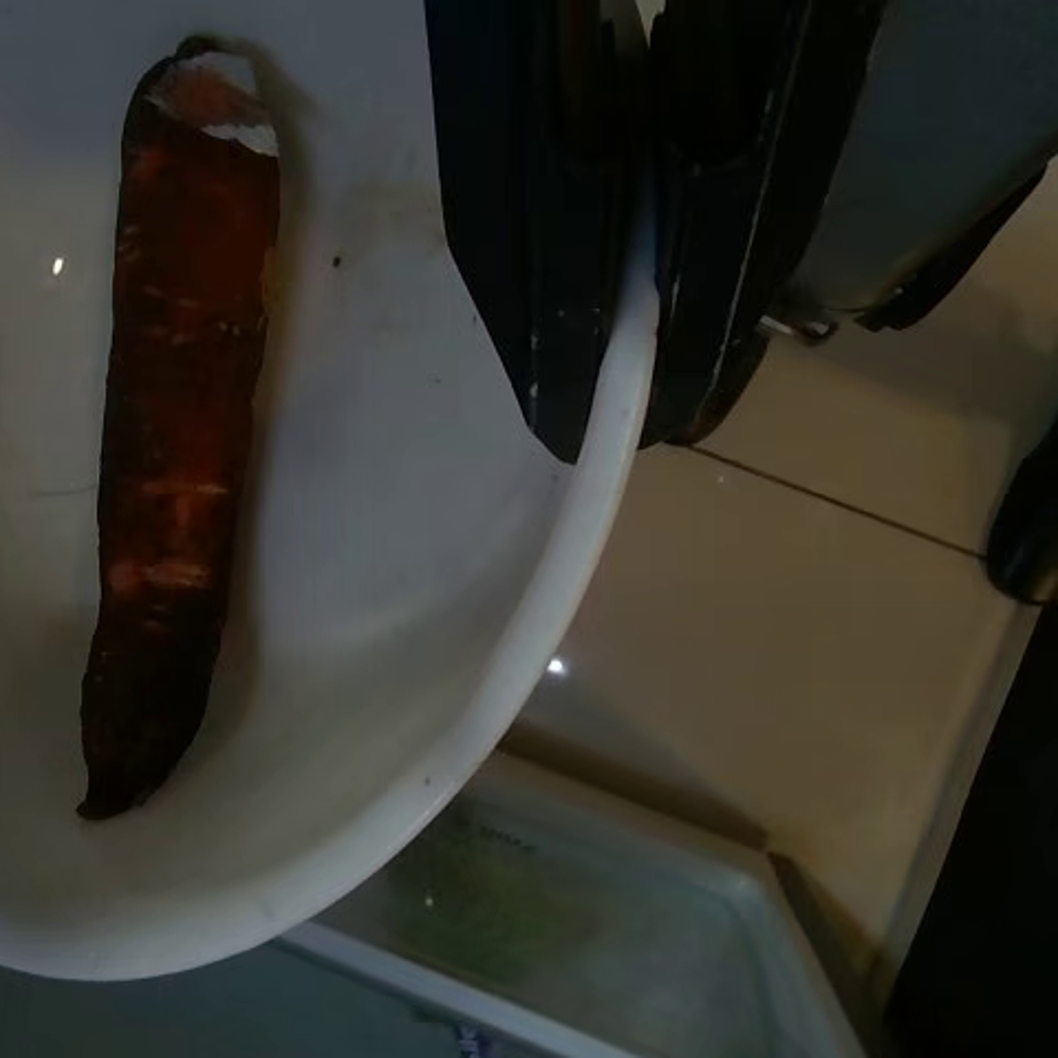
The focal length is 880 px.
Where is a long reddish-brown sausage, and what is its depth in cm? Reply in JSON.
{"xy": [199, 203], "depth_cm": 14.3}
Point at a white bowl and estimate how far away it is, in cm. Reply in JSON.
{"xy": [424, 549], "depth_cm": 12.5}
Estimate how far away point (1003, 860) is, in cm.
63.3
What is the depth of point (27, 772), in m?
0.139
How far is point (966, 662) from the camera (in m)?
0.634
